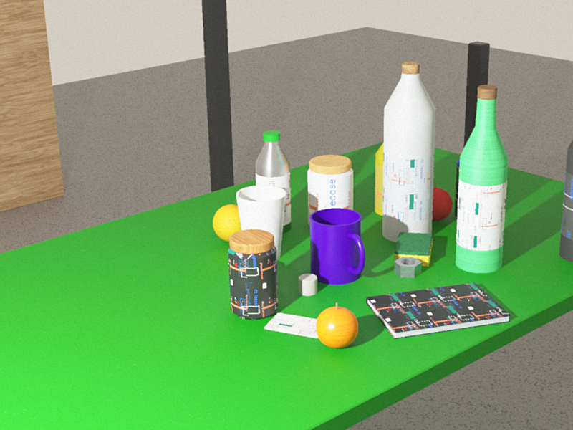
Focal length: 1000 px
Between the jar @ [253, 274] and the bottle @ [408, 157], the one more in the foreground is the jar.
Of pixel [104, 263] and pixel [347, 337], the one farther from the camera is pixel [104, 263].
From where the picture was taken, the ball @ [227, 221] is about 5.7 feet away.
